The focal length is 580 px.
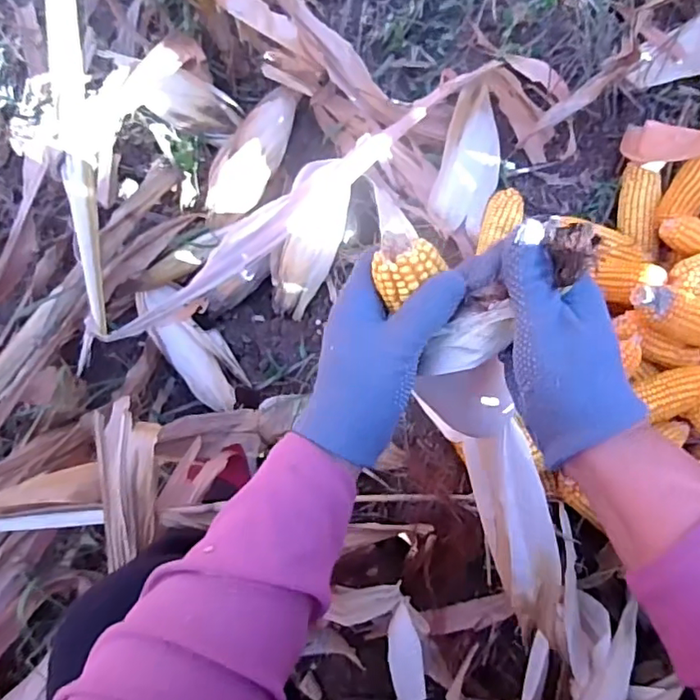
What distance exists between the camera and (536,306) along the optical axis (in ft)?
0.959

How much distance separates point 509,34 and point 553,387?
732 millimetres

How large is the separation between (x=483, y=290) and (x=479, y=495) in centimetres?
21.4

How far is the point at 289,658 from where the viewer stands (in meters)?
0.329

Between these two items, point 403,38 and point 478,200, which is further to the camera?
point 403,38

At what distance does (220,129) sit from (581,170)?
1.785 feet

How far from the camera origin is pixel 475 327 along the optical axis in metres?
0.322

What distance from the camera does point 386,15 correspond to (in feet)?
2.975

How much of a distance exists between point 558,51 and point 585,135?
0.126m

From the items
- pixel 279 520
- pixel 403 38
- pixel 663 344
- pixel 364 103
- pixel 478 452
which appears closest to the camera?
pixel 279 520

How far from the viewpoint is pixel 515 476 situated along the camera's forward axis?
44.5 centimetres

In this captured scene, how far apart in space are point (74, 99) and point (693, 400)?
678 millimetres

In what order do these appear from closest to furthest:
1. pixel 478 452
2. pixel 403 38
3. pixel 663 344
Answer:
pixel 478 452 → pixel 663 344 → pixel 403 38

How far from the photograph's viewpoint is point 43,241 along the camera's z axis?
0.910 metres

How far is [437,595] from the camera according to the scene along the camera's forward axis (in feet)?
2.312

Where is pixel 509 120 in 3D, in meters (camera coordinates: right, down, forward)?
(0.215, -0.307, 0.759)

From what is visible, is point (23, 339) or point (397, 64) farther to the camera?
point (397, 64)

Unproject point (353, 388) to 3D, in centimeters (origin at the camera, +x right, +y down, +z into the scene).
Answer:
(0.3, 2.2, 33.0)

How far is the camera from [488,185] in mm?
759

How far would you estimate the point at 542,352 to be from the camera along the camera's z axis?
287 mm

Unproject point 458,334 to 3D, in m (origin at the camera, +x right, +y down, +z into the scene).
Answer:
(0.064, -0.009, 0.329)

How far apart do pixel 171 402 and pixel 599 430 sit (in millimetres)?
725
